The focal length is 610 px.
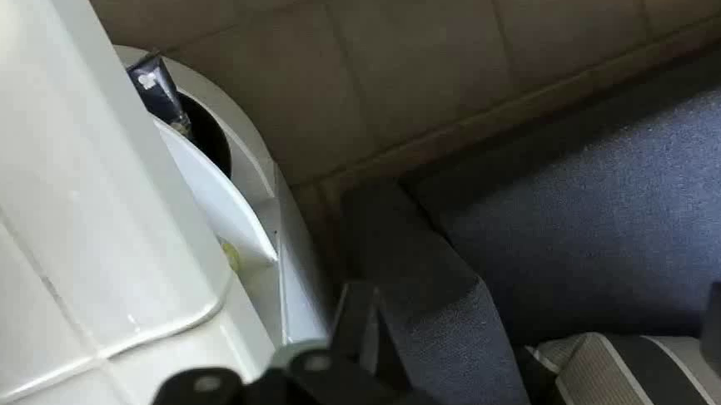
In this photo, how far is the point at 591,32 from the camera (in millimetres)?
1088

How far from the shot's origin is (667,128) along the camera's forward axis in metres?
0.726

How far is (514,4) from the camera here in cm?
106.5

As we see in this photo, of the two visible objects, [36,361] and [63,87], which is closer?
[63,87]

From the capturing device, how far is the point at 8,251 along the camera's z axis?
258 millimetres

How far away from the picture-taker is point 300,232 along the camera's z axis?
94.4 centimetres

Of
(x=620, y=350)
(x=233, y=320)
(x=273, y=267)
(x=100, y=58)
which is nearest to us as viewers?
(x=100, y=58)

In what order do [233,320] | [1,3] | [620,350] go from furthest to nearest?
[620,350]
[233,320]
[1,3]

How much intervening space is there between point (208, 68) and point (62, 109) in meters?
0.840

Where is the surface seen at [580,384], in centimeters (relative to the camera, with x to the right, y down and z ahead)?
(26.5, 22.0, 70.2)

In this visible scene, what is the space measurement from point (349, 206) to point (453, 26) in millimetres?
361

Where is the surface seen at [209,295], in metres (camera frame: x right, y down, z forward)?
(-0.067, 0.042, 0.278)

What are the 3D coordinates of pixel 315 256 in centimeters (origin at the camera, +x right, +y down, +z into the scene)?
(-7.6, 9.3, 105.4)

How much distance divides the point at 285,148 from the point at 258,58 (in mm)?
155

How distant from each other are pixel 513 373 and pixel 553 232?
208 millimetres

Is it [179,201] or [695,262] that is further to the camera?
[695,262]

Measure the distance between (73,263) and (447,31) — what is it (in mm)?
907

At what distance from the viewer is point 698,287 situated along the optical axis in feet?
2.549

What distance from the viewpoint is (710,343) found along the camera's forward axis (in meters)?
0.146

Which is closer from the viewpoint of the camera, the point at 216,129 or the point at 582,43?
the point at 216,129

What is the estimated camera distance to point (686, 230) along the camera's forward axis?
758mm

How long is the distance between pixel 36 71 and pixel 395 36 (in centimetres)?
87.4

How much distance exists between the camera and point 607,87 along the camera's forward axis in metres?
1.111
